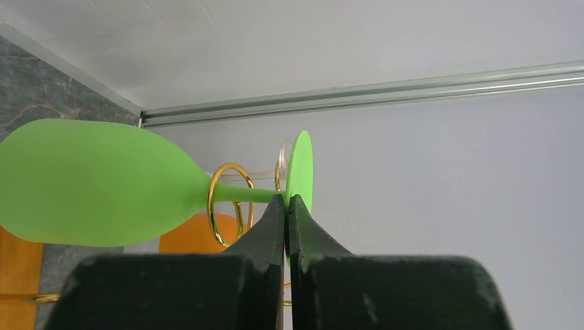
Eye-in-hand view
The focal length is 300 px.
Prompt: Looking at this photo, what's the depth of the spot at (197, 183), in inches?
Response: around 6.5 in

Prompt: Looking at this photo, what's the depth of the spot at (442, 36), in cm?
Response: around 40.4 cm

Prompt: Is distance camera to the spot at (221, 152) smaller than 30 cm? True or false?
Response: false

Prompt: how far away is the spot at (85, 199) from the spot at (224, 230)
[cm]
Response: around 20.6 cm

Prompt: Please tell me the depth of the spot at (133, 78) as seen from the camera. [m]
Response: around 0.493 m

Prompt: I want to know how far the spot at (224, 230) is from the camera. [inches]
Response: around 13.6 in

